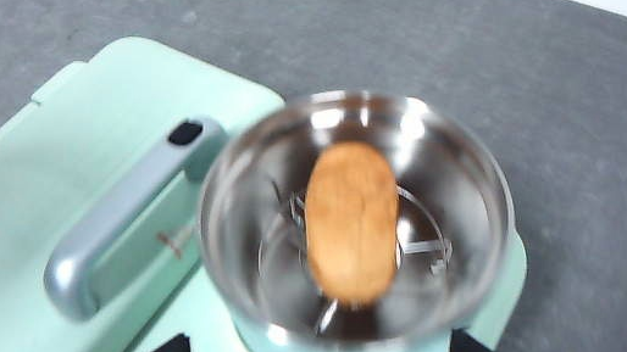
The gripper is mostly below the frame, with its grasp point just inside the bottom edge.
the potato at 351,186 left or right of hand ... right
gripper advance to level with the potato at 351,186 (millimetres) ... 169
